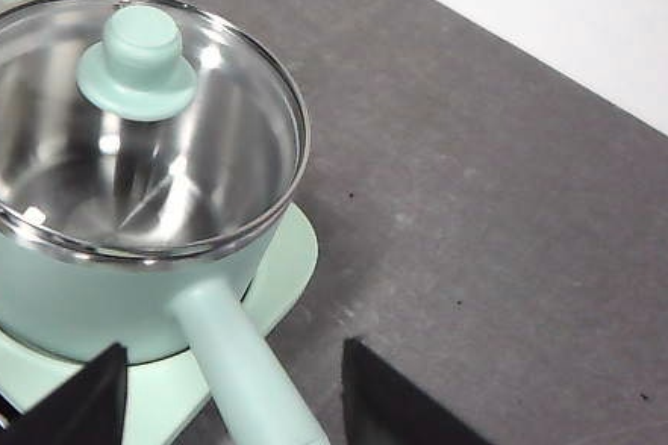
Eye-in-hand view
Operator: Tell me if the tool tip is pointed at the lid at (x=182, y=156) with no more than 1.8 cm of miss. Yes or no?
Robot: no
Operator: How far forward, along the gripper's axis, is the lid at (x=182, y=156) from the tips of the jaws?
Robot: 21.2 cm
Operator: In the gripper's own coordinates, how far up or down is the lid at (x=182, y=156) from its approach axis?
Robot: 2.8 cm down
